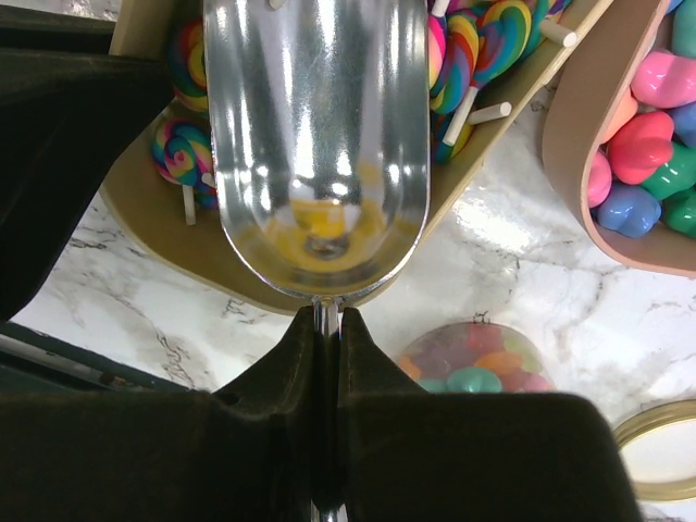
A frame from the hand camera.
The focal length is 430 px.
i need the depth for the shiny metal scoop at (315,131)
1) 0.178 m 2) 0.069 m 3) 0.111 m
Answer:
3
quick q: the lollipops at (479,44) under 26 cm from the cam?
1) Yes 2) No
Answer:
1
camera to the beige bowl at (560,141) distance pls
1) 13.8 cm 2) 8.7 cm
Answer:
1
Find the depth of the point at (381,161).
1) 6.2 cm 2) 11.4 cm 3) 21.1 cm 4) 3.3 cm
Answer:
2
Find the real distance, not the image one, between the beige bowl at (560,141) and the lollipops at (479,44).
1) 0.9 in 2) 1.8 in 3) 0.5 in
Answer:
2
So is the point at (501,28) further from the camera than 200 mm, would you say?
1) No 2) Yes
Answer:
1
